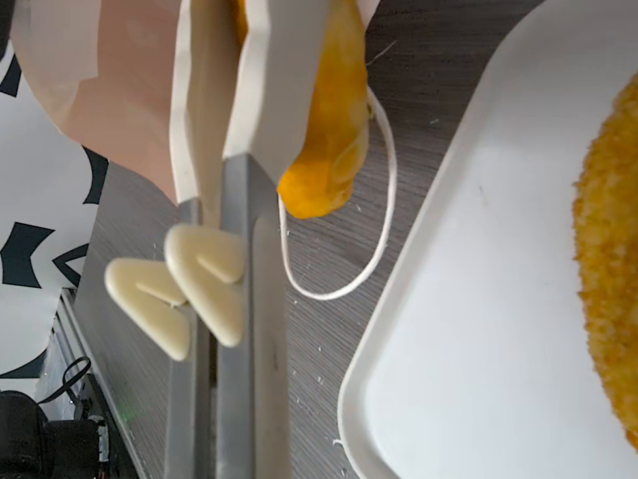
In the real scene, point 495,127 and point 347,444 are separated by 159 mm, point to point.
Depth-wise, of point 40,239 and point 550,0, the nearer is point 550,0.
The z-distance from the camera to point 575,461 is 179 mm.
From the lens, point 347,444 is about 230 mm away.
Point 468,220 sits 224 mm from the camera.
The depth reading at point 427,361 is 223 mm.
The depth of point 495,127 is 223 mm.
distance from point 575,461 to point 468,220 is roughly 99 mm
